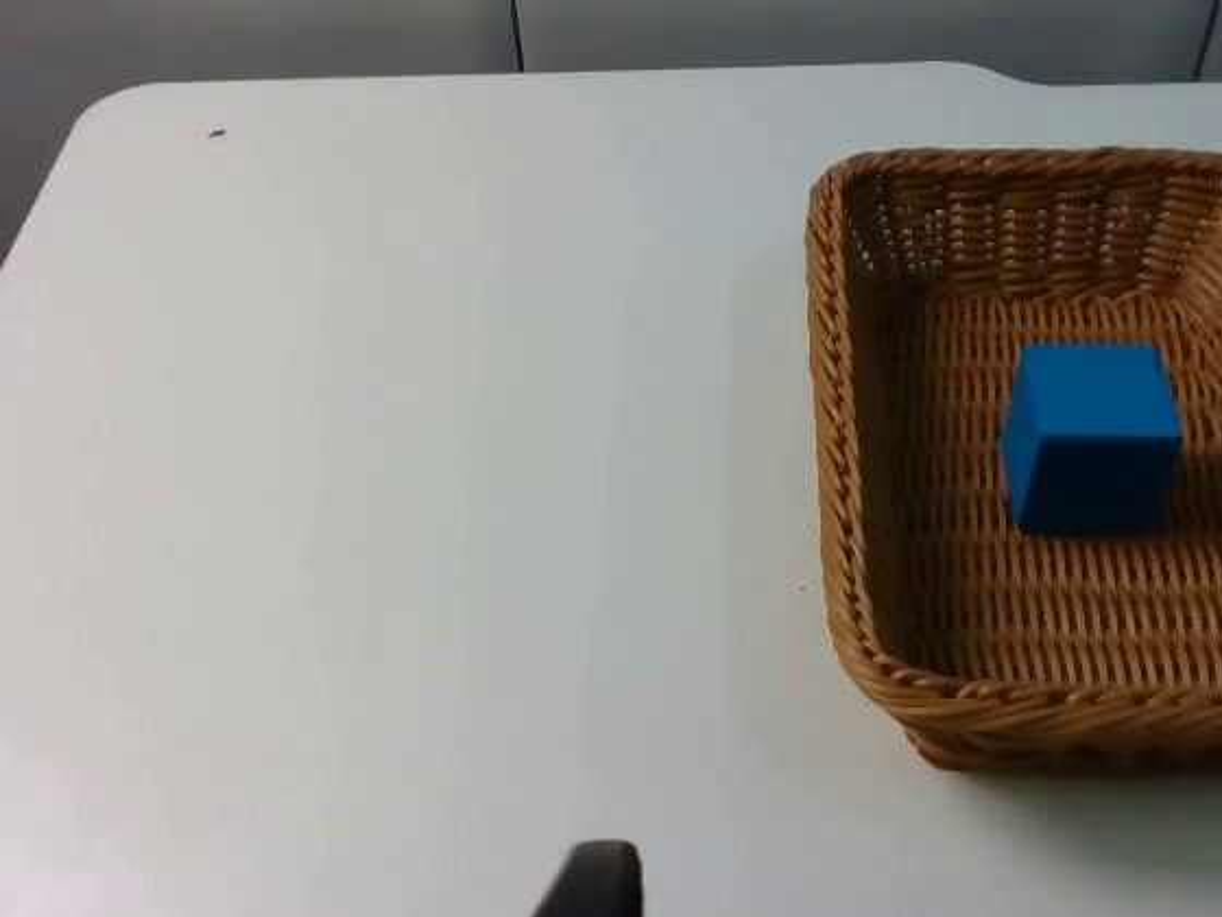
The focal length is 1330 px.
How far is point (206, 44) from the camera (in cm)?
80.6
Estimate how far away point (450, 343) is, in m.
0.606
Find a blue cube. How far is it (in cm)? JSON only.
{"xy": [1094, 435], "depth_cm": 46.7}
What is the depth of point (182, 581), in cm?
51.6
